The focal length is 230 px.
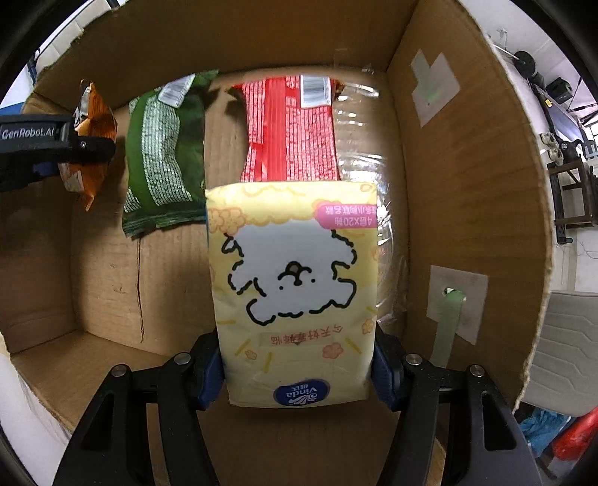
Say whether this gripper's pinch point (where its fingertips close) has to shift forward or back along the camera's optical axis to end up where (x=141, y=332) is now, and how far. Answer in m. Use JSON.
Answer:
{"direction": "forward", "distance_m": 0.023}

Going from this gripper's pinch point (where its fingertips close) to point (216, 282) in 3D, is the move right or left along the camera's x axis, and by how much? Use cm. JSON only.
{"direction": "left", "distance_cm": 3.0}

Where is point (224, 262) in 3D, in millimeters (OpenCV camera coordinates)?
(-25, 3, 75)

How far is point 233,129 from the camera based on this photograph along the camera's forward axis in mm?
145

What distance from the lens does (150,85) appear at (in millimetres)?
128

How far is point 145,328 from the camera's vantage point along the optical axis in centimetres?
15.2

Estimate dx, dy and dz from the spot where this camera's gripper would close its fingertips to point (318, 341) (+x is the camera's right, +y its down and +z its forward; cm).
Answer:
(0.6, -0.5, -5.1)

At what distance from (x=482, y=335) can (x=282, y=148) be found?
145 millimetres

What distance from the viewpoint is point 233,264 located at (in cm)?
7.5

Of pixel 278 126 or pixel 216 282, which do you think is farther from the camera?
pixel 278 126

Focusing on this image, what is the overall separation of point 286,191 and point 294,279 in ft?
0.095

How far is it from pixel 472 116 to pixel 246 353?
0.138 m

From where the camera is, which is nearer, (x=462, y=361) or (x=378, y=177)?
(x=462, y=361)

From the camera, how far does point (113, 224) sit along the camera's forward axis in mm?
149

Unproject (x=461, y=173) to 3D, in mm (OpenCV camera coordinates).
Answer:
(78, -38, 85)

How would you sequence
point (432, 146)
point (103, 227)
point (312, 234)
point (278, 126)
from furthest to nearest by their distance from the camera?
point (103, 227), point (278, 126), point (432, 146), point (312, 234)

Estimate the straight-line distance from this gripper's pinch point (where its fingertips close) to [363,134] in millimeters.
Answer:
128

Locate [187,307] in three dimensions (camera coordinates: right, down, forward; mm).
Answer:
(-81, 40, 151)

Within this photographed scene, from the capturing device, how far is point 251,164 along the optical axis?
12.7cm

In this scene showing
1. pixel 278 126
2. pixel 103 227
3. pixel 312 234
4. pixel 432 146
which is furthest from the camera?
pixel 103 227

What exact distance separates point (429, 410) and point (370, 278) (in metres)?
0.049

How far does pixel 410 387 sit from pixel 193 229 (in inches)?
6.09

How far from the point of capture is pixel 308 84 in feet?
0.407

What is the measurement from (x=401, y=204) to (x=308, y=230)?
0.102 metres

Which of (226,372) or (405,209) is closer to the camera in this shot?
(226,372)

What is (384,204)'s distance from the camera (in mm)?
146

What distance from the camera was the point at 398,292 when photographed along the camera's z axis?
151mm
